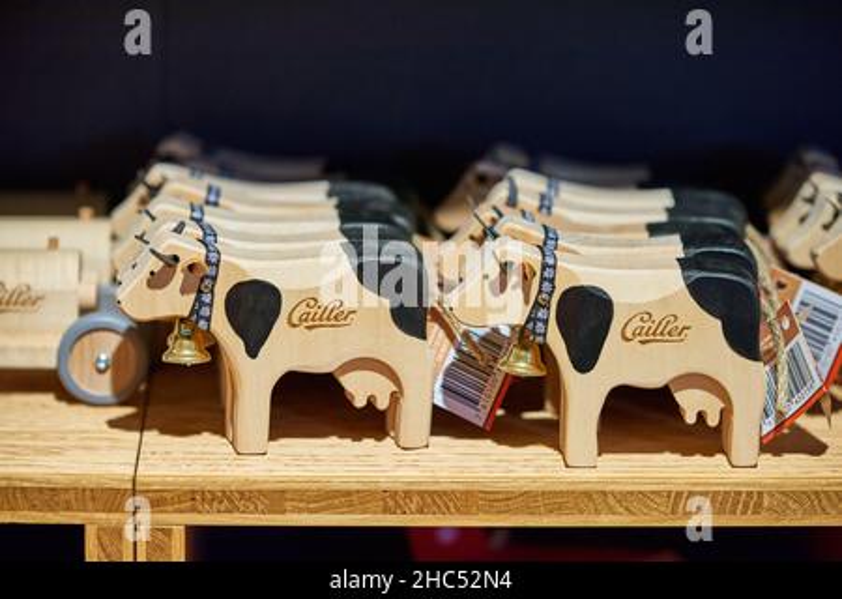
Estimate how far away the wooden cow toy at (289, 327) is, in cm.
103.9
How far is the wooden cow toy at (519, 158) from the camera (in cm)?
124.5
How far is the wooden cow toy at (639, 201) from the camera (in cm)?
114.9
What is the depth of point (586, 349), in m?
1.030
